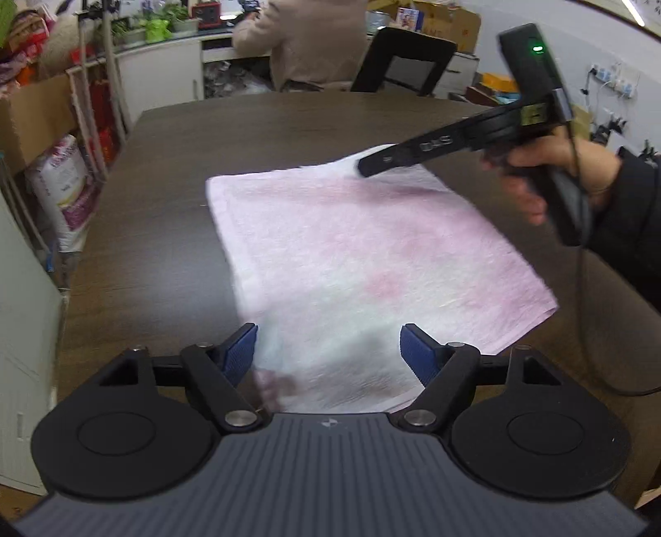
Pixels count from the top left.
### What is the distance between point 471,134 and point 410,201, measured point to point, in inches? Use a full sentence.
distance from point 471,134 to point 410,201 is roughly 4.7 inches

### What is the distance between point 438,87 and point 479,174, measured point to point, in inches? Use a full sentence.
distance from point 438,87 to point 479,174 is roughly 63.8 inches

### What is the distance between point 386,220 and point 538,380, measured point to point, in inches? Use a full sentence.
distance from point 386,220 to point 538,380 is roughly 8.2 inches

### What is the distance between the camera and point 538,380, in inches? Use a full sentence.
Seen from the camera, point 538,380 lies at a depth of 2.9 inches.

